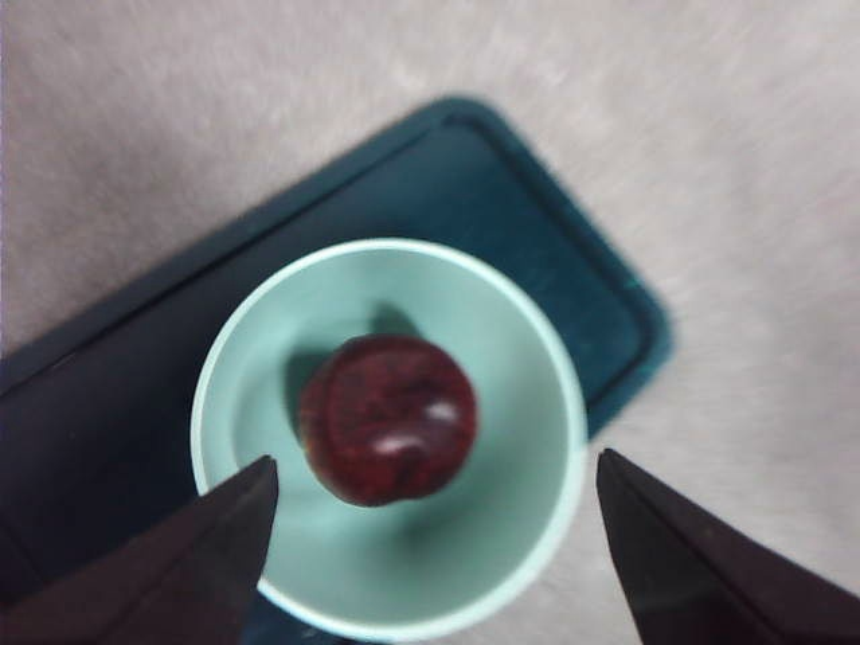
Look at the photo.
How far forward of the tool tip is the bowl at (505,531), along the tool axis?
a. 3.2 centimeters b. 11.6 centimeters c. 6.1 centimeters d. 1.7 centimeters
c
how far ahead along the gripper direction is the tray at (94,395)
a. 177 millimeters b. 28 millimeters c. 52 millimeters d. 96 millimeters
d
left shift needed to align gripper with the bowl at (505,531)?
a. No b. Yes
a
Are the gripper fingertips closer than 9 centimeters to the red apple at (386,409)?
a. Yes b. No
a
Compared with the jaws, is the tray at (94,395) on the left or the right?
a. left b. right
a
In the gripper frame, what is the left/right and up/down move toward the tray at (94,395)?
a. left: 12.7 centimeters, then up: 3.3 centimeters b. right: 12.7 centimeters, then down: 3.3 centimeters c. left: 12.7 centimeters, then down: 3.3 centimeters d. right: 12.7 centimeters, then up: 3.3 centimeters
c
